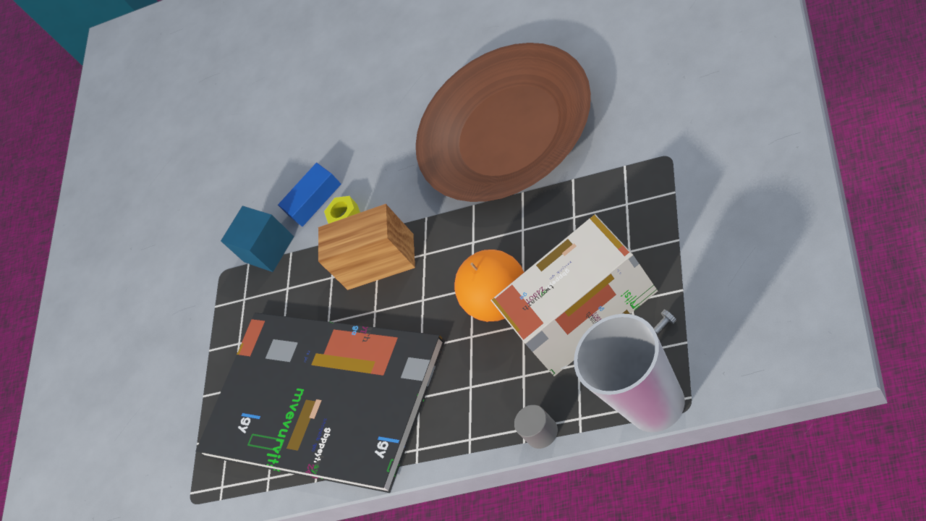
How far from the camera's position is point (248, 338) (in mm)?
1438

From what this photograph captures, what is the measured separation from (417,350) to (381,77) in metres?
0.38

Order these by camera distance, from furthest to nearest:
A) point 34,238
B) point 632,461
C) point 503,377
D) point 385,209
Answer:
1. point 34,238
2. point 632,461
3. point 385,209
4. point 503,377

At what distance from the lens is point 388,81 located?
155.9cm

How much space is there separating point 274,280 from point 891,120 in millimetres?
1026

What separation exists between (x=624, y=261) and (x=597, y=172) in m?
0.17

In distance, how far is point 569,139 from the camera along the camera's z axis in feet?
4.52

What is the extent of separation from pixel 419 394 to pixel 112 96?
689mm

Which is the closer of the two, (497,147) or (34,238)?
(497,147)

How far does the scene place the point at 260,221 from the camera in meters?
1.47

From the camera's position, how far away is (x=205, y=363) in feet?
4.81

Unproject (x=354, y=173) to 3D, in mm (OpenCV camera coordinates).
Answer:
(-116, -93, 1510)

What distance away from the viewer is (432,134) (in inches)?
57.71

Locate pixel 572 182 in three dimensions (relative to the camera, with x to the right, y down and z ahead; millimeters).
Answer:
(106, -76, 1371)

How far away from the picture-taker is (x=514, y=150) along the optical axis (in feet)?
4.66

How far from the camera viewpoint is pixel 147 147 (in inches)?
66.43

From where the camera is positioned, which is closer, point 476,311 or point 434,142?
point 476,311
